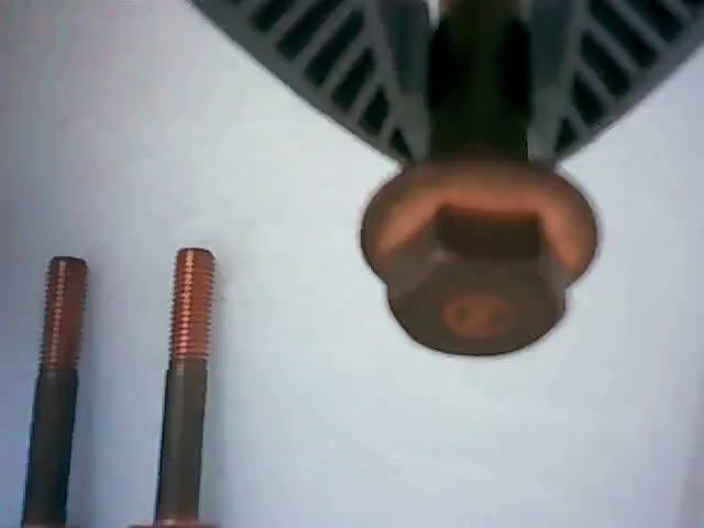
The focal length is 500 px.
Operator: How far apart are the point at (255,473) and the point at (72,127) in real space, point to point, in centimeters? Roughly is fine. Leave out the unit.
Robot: 20
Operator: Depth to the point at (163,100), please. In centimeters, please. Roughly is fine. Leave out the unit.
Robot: 24
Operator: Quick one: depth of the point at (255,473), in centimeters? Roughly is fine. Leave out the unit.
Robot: 27
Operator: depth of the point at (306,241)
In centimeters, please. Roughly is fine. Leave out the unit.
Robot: 26
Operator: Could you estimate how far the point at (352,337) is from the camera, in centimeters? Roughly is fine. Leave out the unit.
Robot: 27
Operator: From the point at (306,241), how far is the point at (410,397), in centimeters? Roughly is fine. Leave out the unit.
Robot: 10
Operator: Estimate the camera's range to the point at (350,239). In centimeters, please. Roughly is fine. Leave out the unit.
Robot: 26
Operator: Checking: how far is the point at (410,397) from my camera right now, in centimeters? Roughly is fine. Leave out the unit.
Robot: 28
